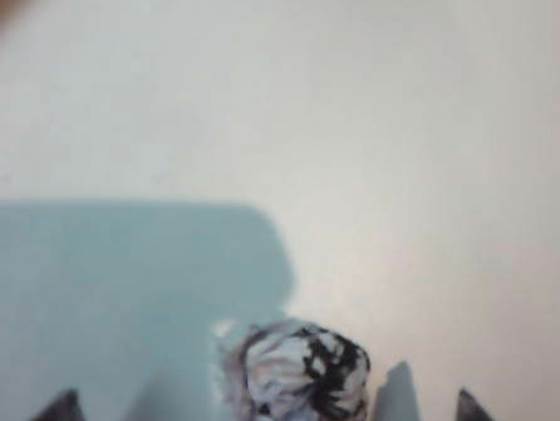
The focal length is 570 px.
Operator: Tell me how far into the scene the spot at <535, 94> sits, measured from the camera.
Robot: about 0.142 metres
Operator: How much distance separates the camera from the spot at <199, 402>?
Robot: about 0.127 metres
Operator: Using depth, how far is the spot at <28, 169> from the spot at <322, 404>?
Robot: about 0.082 metres
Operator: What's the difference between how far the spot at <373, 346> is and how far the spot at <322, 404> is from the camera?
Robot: about 0.021 metres
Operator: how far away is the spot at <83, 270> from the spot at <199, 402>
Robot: about 0.038 metres
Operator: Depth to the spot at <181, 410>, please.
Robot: about 0.126 metres
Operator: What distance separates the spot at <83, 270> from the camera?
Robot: about 0.130 metres
